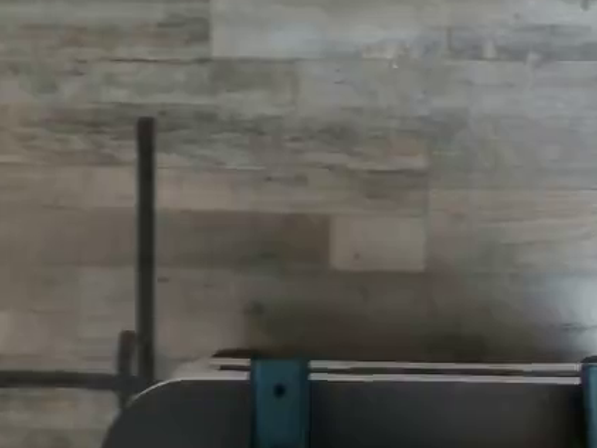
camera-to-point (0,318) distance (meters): 0.991
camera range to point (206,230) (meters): 0.969
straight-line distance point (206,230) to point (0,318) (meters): 0.250
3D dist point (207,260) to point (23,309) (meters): 0.213
